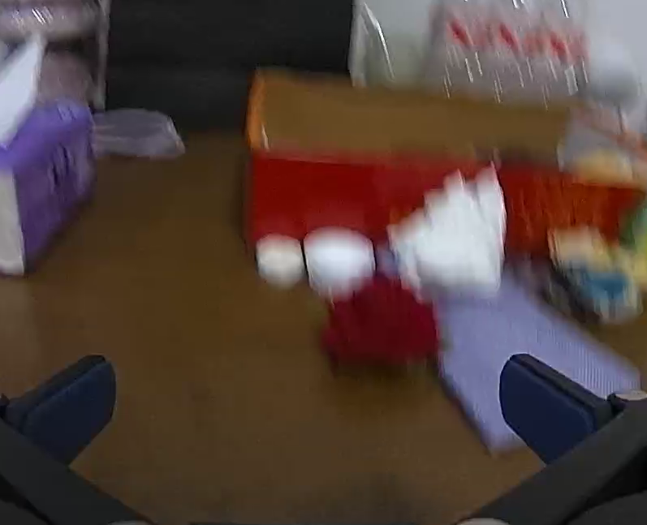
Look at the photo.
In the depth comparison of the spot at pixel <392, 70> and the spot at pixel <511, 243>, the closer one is the spot at pixel <511, 243>.
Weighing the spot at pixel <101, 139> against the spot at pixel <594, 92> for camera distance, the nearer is the spot at pixel <101, 139>.
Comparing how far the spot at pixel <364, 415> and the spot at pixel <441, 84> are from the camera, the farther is the spot at pixel <441, 84>.
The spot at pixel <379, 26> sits 67 centimeters from the camera.
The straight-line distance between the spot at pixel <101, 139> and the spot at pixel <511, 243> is 37 centimeters.
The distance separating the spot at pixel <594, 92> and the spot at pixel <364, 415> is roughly 57 centimeters.
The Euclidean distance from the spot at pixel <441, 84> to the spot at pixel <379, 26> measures 10 centimeters.
